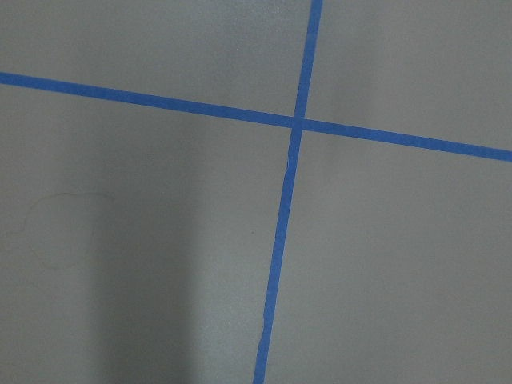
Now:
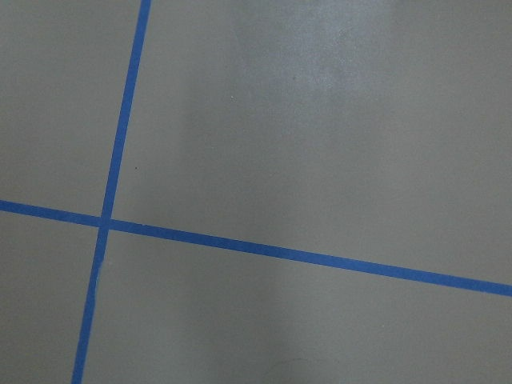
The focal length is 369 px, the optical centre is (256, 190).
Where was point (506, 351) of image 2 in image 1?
[273, 181]
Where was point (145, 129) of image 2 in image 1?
out of view
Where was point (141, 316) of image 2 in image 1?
out of view
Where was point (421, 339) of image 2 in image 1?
[189, 171]
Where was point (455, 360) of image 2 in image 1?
[224, 191]
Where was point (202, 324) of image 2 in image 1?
out of view
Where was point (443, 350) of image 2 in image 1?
[212, 182]
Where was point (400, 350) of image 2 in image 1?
[169, 183]
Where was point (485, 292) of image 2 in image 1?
[253, 123]
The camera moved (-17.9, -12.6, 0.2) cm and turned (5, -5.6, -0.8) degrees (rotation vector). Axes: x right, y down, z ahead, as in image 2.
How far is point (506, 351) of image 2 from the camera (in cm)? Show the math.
Same point in image 1: (273, 181)
Lens distortion: small
Without the rotation = (273, 181) rotated by (-5, 5.6, 0.8) degrees = (309, 214)
Shift in x = 309 - 506 = -197 px
Pixels from centre = 309 - 256 = 53 px
Depth = (focal length * move right - pixels from centre * move ahead) / shift = (369 * (-17.9) - 53 * 0.2) / (-197) = (-6605.1 - 10.6) / (-197) = -6615.7 / (-197) = 33.6 cm
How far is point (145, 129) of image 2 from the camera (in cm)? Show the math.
Same point in image 1: out of view, so can't triangulate
Depth ≈ 36.0 cm
